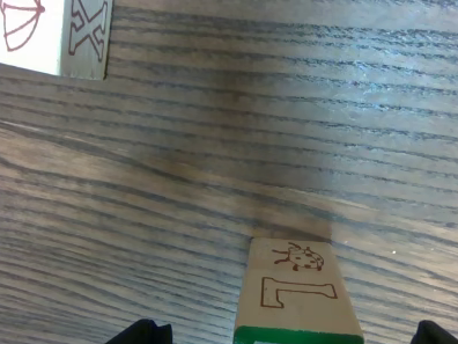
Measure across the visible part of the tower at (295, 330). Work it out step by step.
True size: about 2.9 cm
Edges: (234, 326), (364, 335)
Size in the image = sqrt((364 - 234)^2 + (335 - 326)^2) = 130 px
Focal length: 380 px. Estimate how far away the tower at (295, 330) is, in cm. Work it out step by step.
Depth = focal length * true size / size in the image = 380 * 2.9 / 130 = 8.5 cm
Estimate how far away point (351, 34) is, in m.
0.122
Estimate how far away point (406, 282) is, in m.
0.146
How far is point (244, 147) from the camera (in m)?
0.131
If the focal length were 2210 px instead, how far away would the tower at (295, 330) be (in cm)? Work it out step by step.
Depth = focal length * true size / size in the image = 2210 * 2.9 / 130 = 49.3 cm
